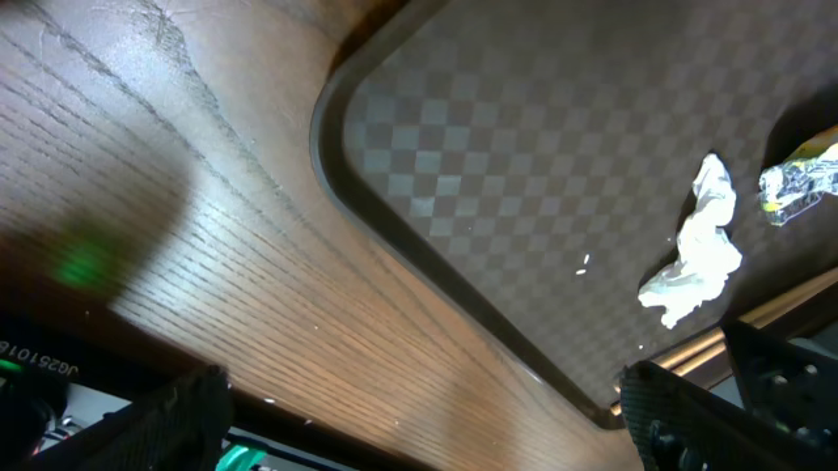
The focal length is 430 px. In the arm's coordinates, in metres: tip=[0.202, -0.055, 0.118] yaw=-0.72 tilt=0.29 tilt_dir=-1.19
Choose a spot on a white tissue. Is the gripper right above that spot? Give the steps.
White tissue: pixel (688, 283)
Spot straight below the gripper: (349, 161)
Offset right in the image ≈ 0.221 m
Offset up in the image ≈ -0.104 m
Image right, in the arm's axes = (cos(yaw), sin(yaw)) = (cos(-0.72), sin(-0.72)) = (0.752, -0.659)
Image up, in the arm's axes = (-sin(yaw), cos(yaw)) = (0.659, 0.752)
Move = offset right * image right + offset up * image up = 0.221 * (0.752, -0.659) + (-0.104) * (0.659, 0.752) = (0.098, -0.224) m
Target = tip + move = (0.202, -0.055) + (0.098, -0.224) = (0.300, -0.279) m
Distance to move = sqrt(0.098^2 + (-0.224)^2) = 0.244 m
Lined up (within 0.02 m)? 0.244 >= 0.02, so no
